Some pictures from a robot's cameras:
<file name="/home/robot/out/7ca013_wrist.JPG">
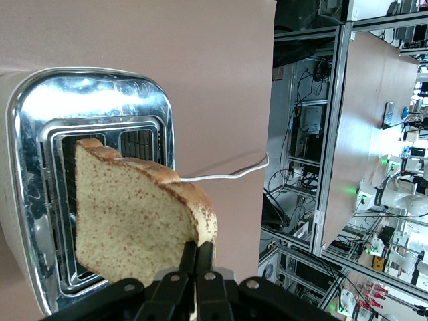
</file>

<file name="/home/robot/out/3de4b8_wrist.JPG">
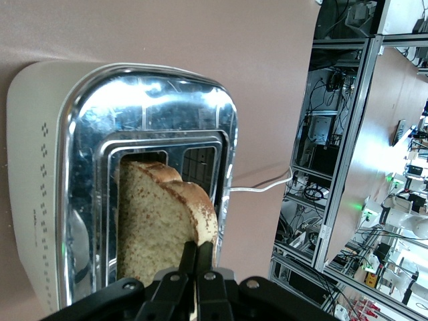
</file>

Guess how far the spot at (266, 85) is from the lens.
56.2 cm

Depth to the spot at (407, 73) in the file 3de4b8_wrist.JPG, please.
164.3 cm

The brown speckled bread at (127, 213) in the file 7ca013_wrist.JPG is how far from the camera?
18.2 cm

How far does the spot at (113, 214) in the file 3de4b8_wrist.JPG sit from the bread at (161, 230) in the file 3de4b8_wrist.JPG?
3.3 cm

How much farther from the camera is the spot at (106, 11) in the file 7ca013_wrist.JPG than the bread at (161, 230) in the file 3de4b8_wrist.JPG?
22.0 cm

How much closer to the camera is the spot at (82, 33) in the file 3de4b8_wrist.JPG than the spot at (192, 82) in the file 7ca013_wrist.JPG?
24.6 cm

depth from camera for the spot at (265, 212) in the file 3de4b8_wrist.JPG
71.5 cm

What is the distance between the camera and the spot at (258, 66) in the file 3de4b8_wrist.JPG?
52.6 cm

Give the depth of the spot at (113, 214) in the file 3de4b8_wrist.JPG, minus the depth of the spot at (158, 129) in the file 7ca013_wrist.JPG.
-11.2 cm

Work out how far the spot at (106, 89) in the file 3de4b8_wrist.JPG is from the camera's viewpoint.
14.0 cm

